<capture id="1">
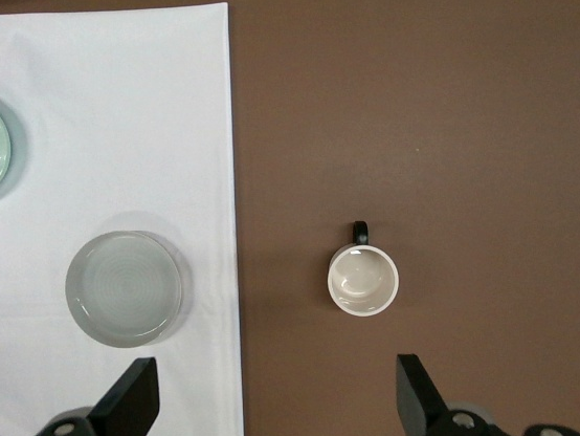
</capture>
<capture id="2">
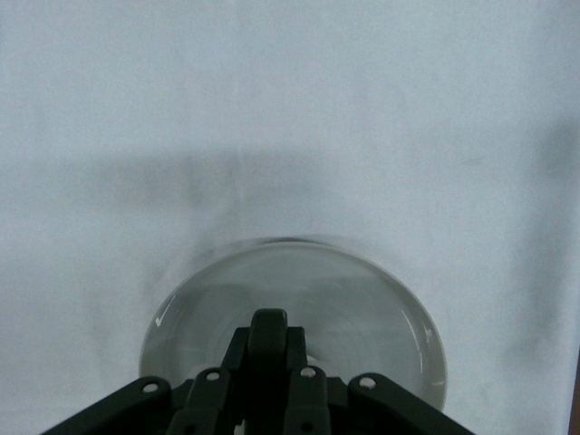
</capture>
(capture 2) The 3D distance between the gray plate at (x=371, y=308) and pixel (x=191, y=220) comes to 0.120 metres.
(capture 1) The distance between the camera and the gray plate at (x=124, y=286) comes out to 0.650 metres.
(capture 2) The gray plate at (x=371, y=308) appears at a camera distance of 0.211 metres.
